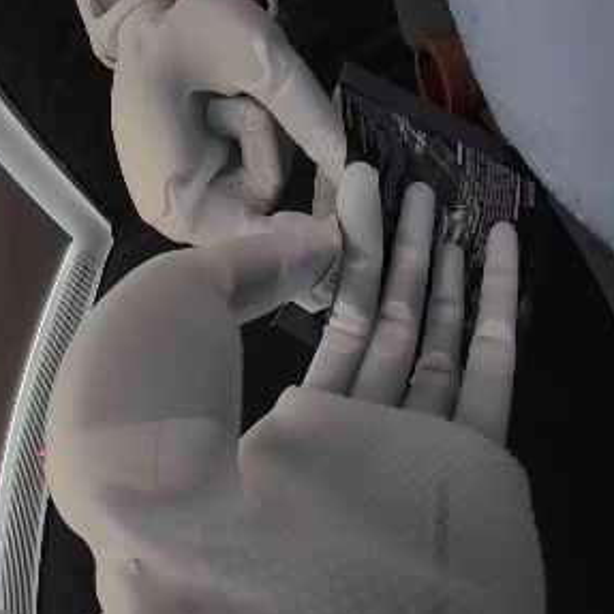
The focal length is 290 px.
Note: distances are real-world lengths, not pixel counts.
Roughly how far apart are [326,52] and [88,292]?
1.467 metres

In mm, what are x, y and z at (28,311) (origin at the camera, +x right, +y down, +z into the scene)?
(-1233, 68, 922)

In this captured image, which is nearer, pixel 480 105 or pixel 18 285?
pixel 480 105

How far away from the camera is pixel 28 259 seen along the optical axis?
93.4cm

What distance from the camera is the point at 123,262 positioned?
1.264 m

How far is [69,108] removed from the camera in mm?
902

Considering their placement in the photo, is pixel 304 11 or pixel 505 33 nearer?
pixel 505 33

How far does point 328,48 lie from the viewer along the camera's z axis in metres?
0.908

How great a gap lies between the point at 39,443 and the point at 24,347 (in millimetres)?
344

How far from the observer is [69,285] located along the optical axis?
114.1 cm

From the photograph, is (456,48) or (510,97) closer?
(510,97)

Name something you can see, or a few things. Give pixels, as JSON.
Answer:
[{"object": "packet", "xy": [448, 165]}]

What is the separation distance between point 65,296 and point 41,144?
0.660 m

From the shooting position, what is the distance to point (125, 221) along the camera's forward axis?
4.608 ft

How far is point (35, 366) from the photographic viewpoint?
0.923 m

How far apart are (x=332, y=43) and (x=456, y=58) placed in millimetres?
900

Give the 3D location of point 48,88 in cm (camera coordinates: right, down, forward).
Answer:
(-117.1, -75.5, 80.5)

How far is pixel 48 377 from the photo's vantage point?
37.94 inches
